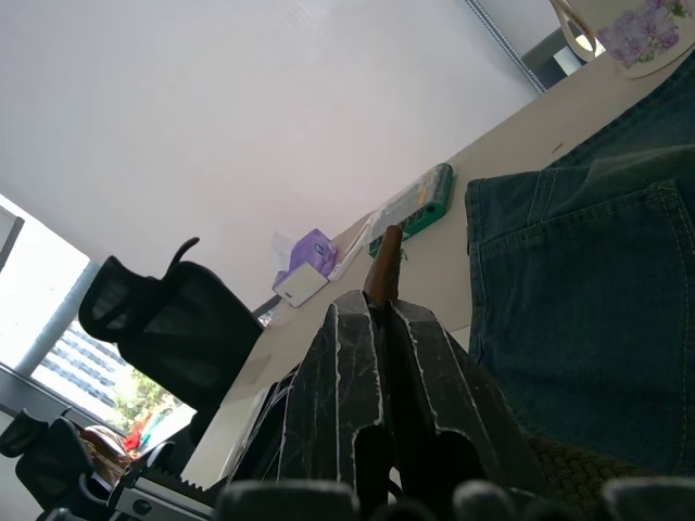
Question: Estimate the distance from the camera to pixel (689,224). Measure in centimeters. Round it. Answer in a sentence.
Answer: It's about 23 centimetres away.

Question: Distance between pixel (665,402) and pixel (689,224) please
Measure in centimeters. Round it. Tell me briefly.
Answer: About 10 centimetres.

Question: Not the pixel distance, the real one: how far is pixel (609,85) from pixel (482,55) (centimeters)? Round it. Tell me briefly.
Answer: Close to 36 centimetres.

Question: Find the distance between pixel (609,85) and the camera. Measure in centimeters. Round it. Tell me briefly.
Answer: Estimated at 45 centimetres.

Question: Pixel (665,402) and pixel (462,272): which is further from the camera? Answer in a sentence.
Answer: That would be pixel (462,272).

